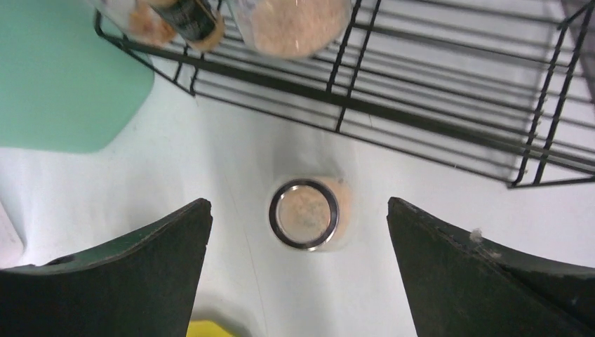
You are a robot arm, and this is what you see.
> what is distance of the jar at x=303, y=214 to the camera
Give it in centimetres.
37.3
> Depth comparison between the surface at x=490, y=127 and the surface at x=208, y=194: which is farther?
surface at x=208, y=194
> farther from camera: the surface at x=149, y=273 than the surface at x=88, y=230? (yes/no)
No.
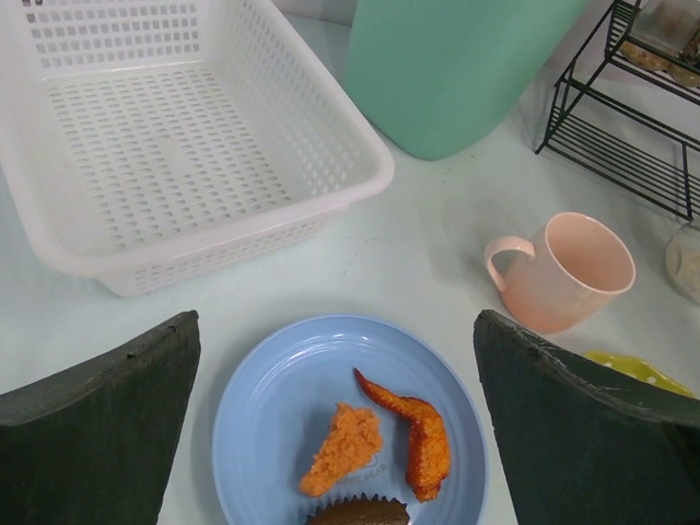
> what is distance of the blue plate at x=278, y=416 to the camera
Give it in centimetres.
34.4
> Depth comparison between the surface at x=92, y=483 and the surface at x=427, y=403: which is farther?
surface at x=427, y=403
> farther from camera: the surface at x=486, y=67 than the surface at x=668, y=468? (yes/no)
Yes.
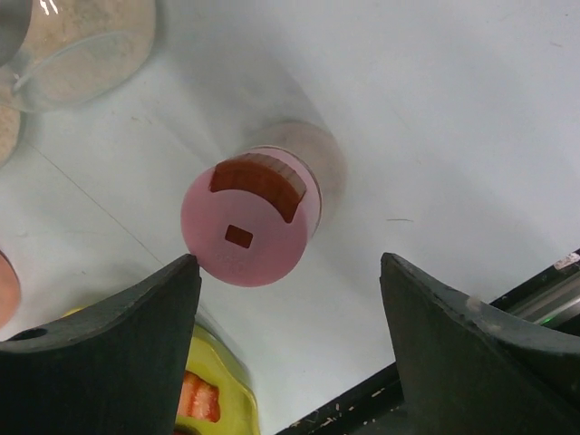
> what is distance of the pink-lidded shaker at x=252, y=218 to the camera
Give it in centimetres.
13.3
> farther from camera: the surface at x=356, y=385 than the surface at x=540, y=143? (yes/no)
Yes.
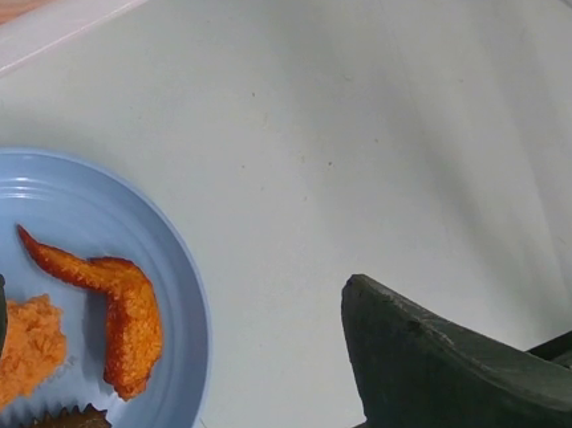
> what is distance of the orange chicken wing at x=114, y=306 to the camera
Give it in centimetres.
29.2
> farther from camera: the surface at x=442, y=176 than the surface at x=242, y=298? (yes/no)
Yes.
